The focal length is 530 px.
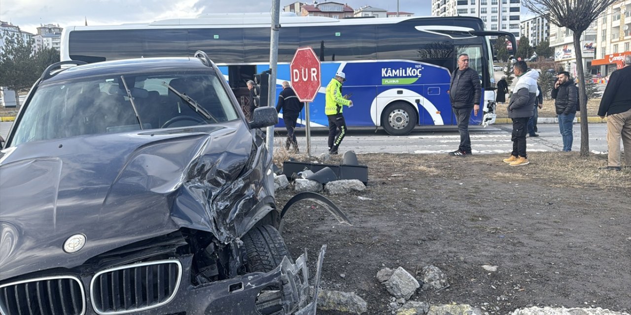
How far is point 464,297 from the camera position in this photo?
12.8 feet

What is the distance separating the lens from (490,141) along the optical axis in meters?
15.3

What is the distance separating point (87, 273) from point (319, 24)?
1572cm

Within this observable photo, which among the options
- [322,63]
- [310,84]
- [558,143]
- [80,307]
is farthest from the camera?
[322,63]

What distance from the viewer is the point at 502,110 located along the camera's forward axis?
25141 mm

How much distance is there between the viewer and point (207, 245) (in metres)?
2.65

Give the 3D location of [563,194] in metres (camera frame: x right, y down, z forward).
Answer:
(3.37, 0.50, 7.23)

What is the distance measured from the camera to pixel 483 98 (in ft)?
53.9

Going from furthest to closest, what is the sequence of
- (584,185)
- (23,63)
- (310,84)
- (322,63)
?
(23,63)
(322,63)
(310,84)
(584,185)

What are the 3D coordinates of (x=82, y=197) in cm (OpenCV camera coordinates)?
(-110, 19, 252)

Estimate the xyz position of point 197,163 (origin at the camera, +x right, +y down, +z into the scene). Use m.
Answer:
(-0.66, 0.03, 3.00)

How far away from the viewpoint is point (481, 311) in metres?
3.69

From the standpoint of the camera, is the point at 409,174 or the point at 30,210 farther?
the point at 409,174

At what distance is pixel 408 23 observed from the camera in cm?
1691

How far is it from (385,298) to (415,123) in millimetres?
13724

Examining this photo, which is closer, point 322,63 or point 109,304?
point 109,304

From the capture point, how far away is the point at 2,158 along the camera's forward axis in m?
3.35

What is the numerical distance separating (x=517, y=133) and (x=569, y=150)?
283 cm

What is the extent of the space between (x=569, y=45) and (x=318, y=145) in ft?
236

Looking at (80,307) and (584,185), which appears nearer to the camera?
(80,307)

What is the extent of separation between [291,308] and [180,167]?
976 millimetres

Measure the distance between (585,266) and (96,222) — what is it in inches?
153

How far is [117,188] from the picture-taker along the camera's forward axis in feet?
8.52
